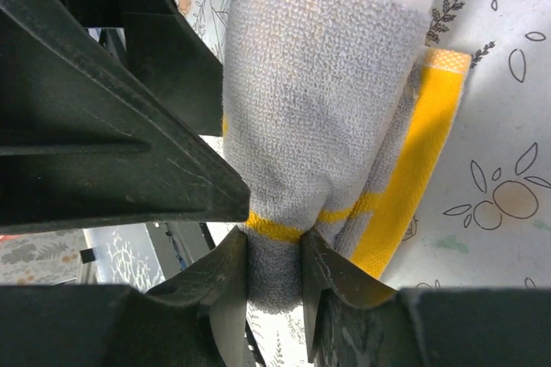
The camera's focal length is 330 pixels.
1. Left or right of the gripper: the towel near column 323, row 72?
Right.
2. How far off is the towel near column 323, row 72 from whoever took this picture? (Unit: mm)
98 millimeters.
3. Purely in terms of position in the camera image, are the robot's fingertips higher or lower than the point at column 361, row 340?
Higher.
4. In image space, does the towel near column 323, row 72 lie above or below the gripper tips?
Above.
